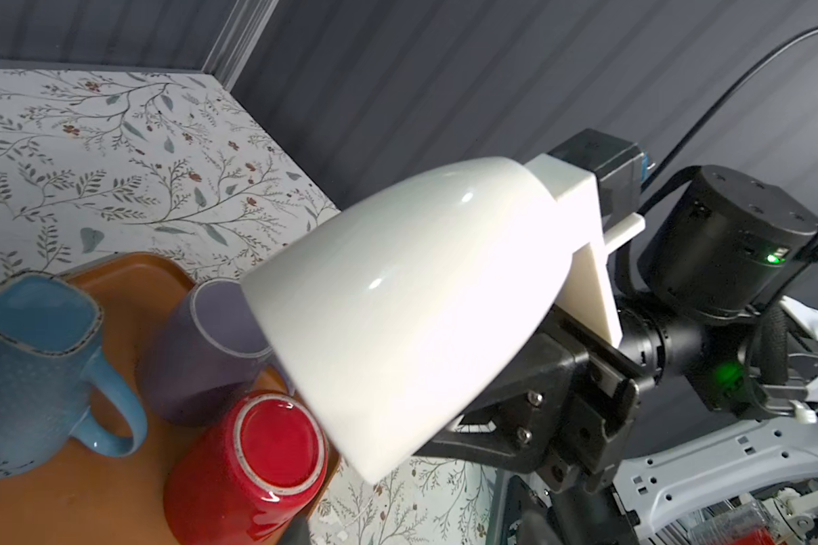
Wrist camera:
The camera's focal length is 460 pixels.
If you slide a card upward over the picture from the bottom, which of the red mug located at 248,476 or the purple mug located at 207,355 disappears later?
The purple mug.
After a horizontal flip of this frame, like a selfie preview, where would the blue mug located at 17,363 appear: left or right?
Right.
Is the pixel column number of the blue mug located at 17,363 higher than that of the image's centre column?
No.
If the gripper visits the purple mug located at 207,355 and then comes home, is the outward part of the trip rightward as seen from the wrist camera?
No.
